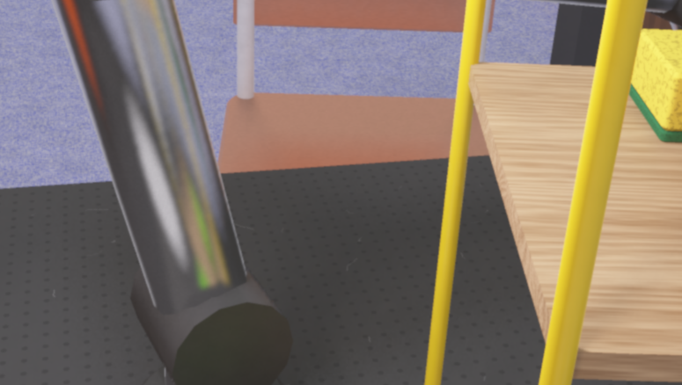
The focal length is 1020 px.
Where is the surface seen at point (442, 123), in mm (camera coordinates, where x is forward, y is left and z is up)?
(1645, -163, 112)

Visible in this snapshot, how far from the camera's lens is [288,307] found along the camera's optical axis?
36.21 inches

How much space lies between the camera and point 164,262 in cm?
65.1

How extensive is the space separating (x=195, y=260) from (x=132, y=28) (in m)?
0.163

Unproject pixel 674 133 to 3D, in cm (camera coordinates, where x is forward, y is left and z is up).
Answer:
(50.7, -16.6, 3.0)

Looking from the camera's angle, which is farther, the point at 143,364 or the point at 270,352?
the point at 143,364

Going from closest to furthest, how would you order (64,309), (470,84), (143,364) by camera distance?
1. (470,84)
2. (143,364)
3. (64,309)

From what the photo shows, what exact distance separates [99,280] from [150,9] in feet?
1.436

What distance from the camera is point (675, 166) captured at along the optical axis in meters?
0.487

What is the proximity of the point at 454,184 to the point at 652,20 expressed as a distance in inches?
51.33

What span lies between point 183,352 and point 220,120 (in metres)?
2.060

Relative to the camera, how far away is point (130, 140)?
599 millimetres

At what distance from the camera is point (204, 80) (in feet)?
9.590

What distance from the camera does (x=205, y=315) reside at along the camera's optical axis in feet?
2.169

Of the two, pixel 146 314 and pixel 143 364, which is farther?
pixel 143 364

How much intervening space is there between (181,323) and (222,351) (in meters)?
0.034

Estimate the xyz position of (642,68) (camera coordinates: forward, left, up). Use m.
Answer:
(0.538, -0.159, 0.066)

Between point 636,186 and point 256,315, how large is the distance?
297mm

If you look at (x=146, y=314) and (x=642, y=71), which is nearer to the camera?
(x=642, y=71)

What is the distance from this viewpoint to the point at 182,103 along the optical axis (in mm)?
600

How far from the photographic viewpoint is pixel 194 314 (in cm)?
66.6

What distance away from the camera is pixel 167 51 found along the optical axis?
22.85 inches

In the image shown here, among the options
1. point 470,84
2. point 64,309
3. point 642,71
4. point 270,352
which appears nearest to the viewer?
point 642,71
